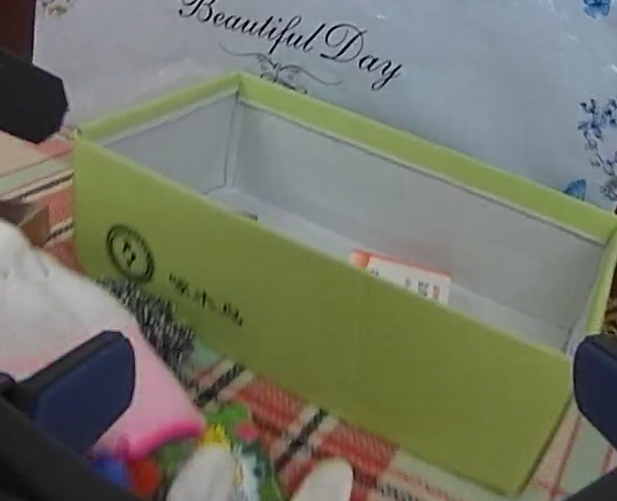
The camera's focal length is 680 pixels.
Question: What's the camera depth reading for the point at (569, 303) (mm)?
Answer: 413 millimetres.

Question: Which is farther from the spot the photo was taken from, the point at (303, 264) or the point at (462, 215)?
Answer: The point at (462, 215).

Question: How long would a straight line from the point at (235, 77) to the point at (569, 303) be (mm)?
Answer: 271 millimetres.

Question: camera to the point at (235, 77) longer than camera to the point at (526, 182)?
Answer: Yes.

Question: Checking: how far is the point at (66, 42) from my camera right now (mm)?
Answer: 538 millimetres.

